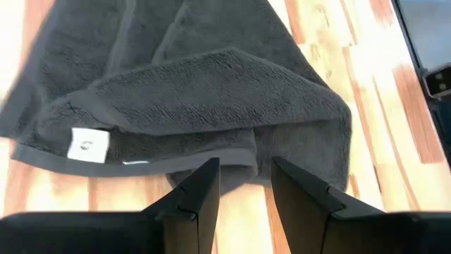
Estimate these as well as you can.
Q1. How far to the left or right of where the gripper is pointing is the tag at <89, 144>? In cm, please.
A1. Left by 18.4cm.

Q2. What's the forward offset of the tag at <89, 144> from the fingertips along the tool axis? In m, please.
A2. Approx. 0.164m.

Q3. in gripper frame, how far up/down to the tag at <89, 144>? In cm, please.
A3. Down by 5.9cm.

